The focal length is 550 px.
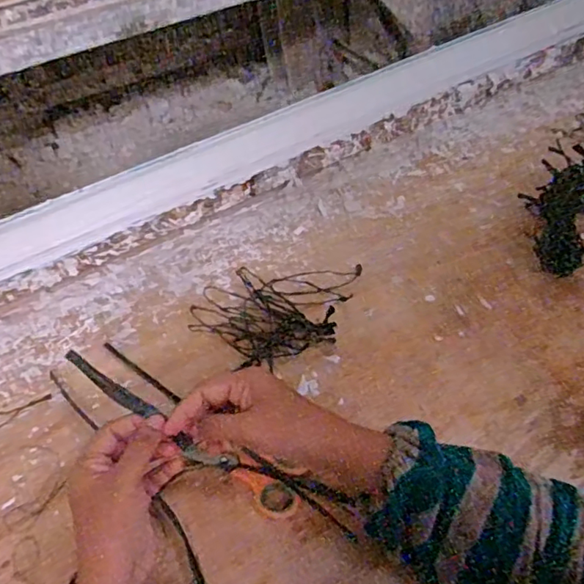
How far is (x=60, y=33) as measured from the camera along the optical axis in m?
1.264

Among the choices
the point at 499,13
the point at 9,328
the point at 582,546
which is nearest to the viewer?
the point at 582,546

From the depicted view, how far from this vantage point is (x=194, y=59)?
2.388m

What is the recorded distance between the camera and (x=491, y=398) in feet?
1.667

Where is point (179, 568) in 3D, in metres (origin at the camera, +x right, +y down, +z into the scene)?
(-0.085, 0.209, 0.419)

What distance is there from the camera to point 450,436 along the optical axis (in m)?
0.489

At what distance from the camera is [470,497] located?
0.387m

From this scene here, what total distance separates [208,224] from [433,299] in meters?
0.290

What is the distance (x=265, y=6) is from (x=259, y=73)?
271mm

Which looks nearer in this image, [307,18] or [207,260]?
[207,260]

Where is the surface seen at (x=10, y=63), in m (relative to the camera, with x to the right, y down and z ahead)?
(-0.632, -0.514, 1.243)

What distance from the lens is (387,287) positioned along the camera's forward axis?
0.607 metres

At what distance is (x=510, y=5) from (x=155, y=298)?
191.2 centimetres

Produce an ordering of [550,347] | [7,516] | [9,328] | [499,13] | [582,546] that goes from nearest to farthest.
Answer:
[582,546], [7,516], [550,347], [9,328], [499,13]

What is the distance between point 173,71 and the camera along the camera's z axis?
2371 mm

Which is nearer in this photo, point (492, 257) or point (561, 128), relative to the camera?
point (492, 257)

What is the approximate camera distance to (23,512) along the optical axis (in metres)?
0.468

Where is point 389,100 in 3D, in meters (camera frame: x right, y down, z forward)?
(0.133, -0.260, 0.752)

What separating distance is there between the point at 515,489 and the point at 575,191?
38.9cm

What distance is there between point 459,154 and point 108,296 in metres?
0.488

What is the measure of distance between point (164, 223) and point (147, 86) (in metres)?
1.899

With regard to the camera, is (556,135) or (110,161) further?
(110,161)

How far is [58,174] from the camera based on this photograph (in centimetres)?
221.4
